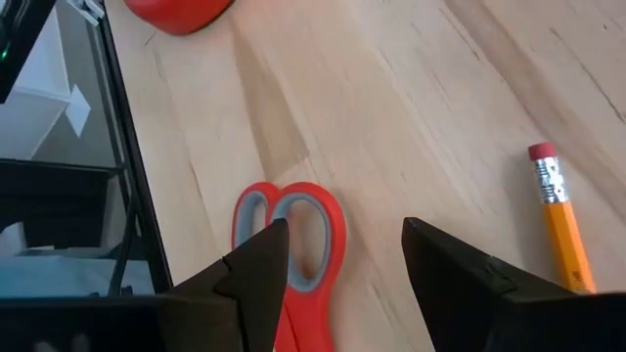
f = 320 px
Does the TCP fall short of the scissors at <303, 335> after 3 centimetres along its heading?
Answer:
no
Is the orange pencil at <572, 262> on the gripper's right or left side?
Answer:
right
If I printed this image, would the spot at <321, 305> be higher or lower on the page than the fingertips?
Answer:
lower
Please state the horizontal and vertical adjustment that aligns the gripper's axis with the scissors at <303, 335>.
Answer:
left: 1.8 centimetres; down: 6.2 centimetres
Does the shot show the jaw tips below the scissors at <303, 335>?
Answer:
no
